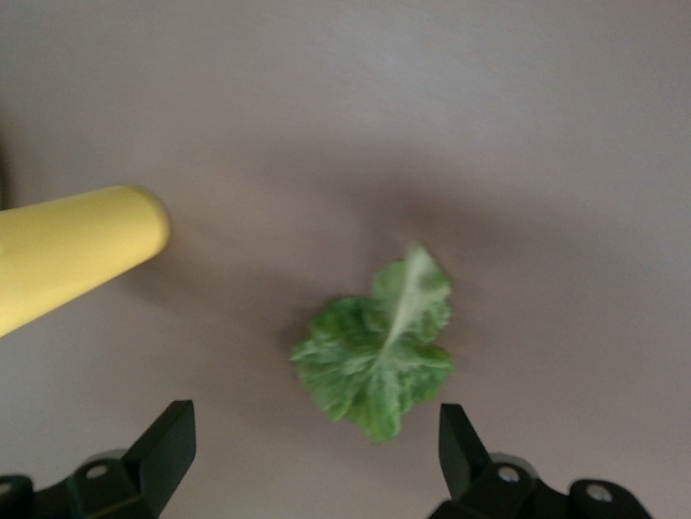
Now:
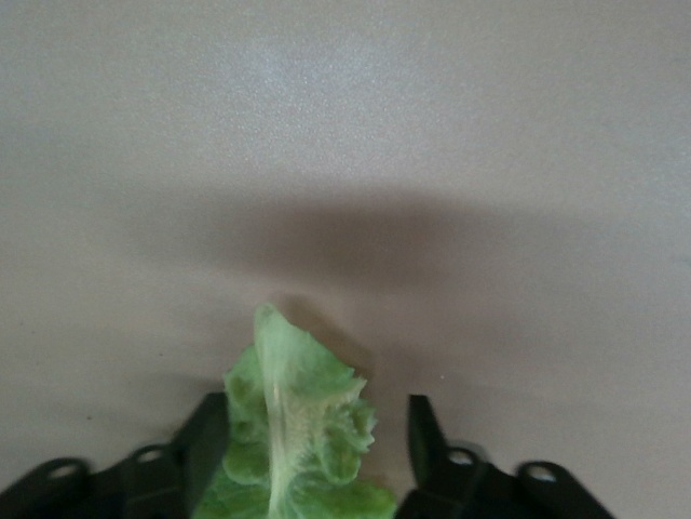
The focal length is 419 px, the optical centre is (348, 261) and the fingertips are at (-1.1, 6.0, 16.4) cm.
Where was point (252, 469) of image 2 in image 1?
[378, 324]
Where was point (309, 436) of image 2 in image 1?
[415, 312]
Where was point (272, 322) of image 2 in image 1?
[418, 251]
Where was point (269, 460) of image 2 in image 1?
[390, 321]
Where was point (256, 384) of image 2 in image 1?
[393, 281]
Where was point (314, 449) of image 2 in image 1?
[416, 320]
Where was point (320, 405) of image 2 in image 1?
[425, 298]
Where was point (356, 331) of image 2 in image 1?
[451, 264]
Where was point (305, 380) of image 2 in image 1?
[422, 282]
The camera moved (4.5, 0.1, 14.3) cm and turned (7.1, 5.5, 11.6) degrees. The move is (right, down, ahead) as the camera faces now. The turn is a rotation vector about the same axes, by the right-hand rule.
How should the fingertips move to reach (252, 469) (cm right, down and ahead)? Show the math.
In image 1: (378, 324)
Lens distortion: small
With the camera's turn undone = (378, 324) rotated by (-7.1, -5.5, -11.6) degrees = (356, 374)
Parallax in x = 356 - 252 = 104 px
Pixels from centre = 356 - 348 = 8 px
Depth = (focal length * move right - pixels from centre * move ahead) / parallax = (419 * 4.5 - 8 * 14.3) / 104 = (1885.5 - 114.4) / 104 = 1771.1 / 104 = 17.0 cm
Right of the camera = (x - centre x) * depth / focal length = (252 - 348) * 17.0 / 419 = -3.9 cm
Down from the camera = (y - centre y) * depth / focal length = (469 - 261) * 17.0 / 419 = 8.4 cm
Offset = (right, down, depth) - fingertips = (-3.9, 8.4, 17.0) - (-1.1, 6.0, 16.4) = (-2.8, 2.4, 0.6) cm
Is that point where the fingertips would close? no
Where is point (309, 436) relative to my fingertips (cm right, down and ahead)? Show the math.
In image 1: (415, 312)
Lens distortion: small
With the camera's turn undone = (415, 312) rotated by (-7.1, -5.5, -11.6) degrees = (390, 354)
Parallax in y = 354 - 436 = -82 px
Pixels from centre = 354 - 261 = 93 px
Depth = (focal length * move down - pixels from centre * move ahead) / parallax = (419 * 0.1 - 93 * 14.3) / (-82) = (41.9 - 1329.9) / (-82) = -1288 / (-82) = 15.7 cm
Right of the camera = (x - centre x) * depth / focal length = (309 - 348) * 15.7 / 419 = -1.5 cm
Down from the camera = (y - centre y) * depth / focal length = (436 - 261) * 15.7 / 419 = 6.6 cm
Offset = (right, down, depth) - fingertips = (-1.5, 6.6, 15.7) - (-1.1, 6.0, 16.4) = (-0.4, 0.6, -0.7) cm
Is that point where the fingertips would close? yes
